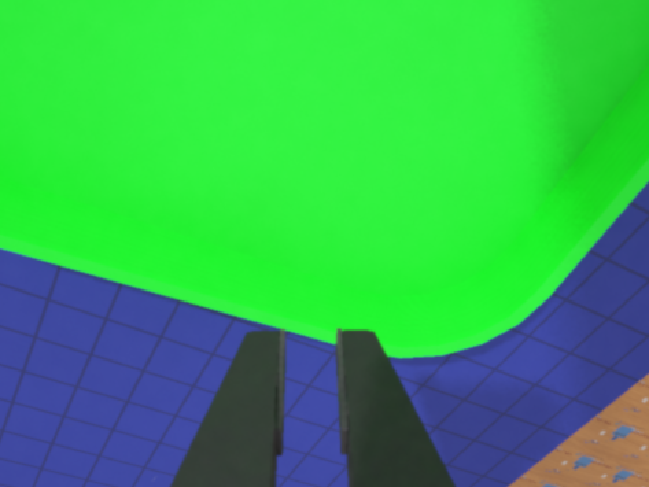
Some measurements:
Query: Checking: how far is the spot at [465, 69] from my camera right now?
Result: It's 20.4 cm away.
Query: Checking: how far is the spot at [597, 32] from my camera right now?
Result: It's 19.8 cm away.
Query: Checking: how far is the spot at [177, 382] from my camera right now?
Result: It's 29.6 cm away.
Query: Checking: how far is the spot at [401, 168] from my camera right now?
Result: It's 22.6 cm away.
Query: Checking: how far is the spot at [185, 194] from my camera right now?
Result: It's 22.9 cm away.
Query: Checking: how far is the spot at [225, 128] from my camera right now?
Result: It's 21.3 cm away.
